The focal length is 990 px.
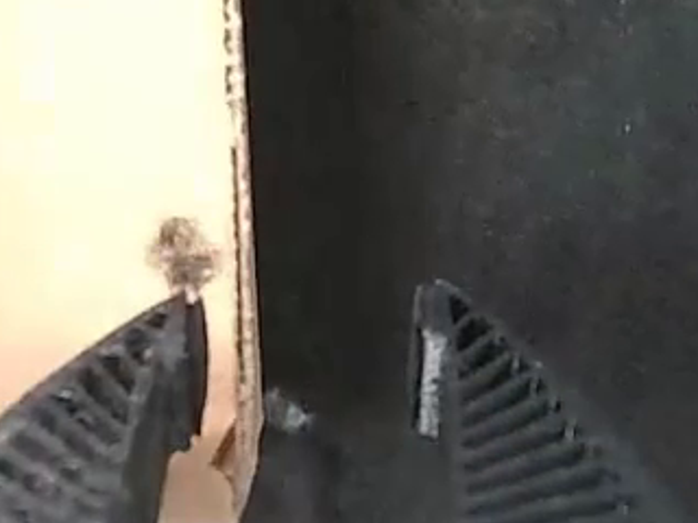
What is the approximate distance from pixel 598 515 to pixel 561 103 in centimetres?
9.5

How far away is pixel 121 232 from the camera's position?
171 mm

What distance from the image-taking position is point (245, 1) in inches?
6.85

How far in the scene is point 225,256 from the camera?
0.559 ft

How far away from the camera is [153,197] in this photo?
17.1 centimetres

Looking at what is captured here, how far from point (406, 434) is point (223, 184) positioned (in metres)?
0.054

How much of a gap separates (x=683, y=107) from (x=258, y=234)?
0.078m

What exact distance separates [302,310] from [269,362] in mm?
11

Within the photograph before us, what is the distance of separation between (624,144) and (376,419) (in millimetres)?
65

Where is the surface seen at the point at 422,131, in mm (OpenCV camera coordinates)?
(13, -23, 175)

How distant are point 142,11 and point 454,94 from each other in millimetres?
57

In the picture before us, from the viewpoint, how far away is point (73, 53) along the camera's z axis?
0.562 feet

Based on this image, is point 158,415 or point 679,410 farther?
point 679,410

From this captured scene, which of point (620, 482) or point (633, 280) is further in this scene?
point (633, 280)

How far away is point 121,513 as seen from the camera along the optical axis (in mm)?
99

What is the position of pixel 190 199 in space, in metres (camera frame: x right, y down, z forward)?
(-0.028, -0.011, 0.171)

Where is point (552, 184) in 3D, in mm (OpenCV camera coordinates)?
(36, -14, 175)

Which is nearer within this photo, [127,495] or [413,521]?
[127,495]

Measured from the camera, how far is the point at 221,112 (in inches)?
6.73

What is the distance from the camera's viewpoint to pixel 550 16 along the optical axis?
176 mm

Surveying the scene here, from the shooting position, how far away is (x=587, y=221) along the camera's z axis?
6.89 inches
